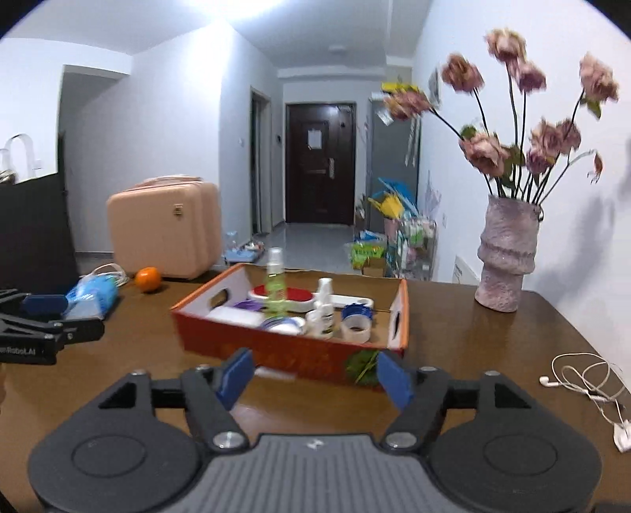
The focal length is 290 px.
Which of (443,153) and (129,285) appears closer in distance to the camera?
(129,285)

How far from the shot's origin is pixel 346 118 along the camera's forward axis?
405.3 centimetres

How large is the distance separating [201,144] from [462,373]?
2.927 metres

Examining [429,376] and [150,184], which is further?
[150,184]

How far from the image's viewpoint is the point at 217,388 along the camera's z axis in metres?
0.084

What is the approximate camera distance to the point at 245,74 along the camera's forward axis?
269.6 centimetres

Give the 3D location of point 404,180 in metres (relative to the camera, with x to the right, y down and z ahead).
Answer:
(0.888, -1.062, 2.756)

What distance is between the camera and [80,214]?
3.018 m

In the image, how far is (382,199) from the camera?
9.000ft

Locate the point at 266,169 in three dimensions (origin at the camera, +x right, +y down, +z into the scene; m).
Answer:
(-0.706, -1.609, 3.854)

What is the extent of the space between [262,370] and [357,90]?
15.453 feet

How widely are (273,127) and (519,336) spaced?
4315 millimetres

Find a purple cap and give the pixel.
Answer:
(247, 304)

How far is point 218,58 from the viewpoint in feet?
6.954

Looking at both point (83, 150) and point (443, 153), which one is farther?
point (83, 150)

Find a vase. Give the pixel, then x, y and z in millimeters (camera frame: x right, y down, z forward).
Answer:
(507, 261), at (366, -46, 480)

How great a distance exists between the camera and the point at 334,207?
4.659 m

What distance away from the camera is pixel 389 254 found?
256.2 centimetres

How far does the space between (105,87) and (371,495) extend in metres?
4.303
